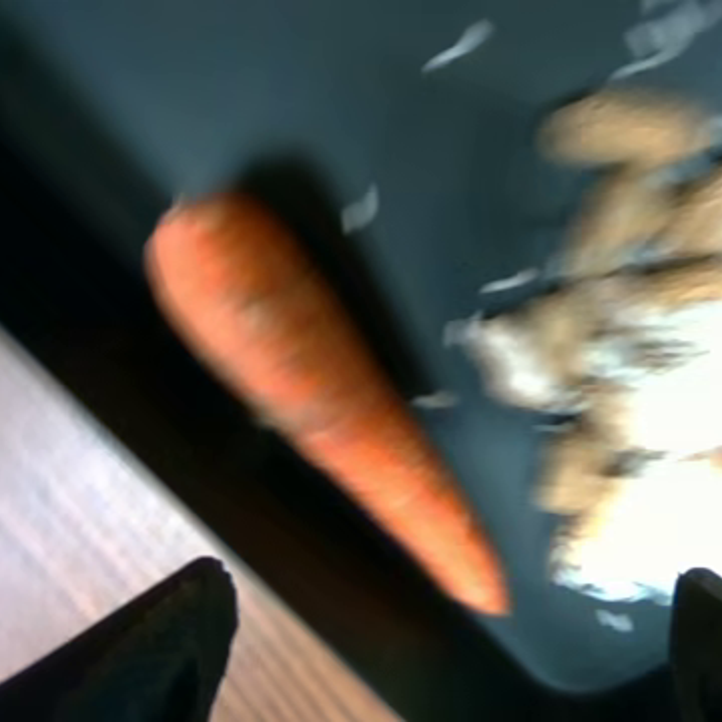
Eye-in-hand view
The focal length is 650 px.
**Question:** How far off are the gripper fingertips from the black tray located at (213, 101)?
1. 21.2 centimeters
2. 39.4 centimeters
3. 73.5 centimeters
4. 11.4 centimeters
**Answer:** 4

